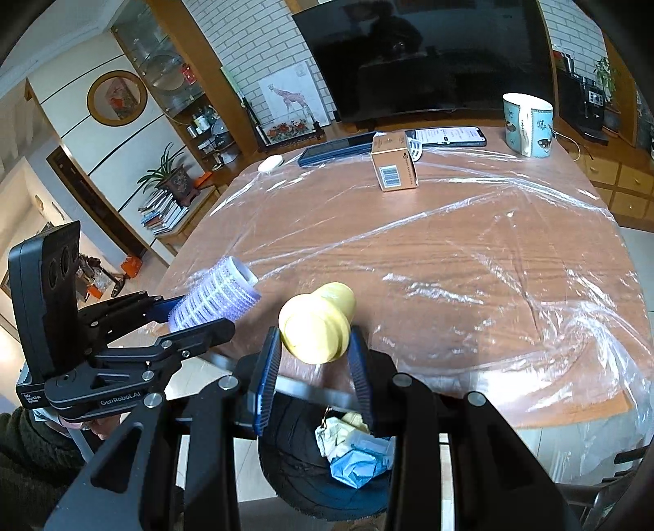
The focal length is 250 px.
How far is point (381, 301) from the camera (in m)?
0.21
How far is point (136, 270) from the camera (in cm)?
263.1
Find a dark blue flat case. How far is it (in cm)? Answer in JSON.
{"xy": [335, 150], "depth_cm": 39.6}
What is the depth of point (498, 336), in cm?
14.7
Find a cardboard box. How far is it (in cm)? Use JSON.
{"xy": [395, 166], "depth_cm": 26.8}
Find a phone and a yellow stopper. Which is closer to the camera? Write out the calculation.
Phone: at (450, 137), depth ≈ 31.9 cm
Yellow stopper: at (317, 327), depth ≈ 11.1 cm
Compare the depths: 11.1 < 31.9
Answer: yellow stopper
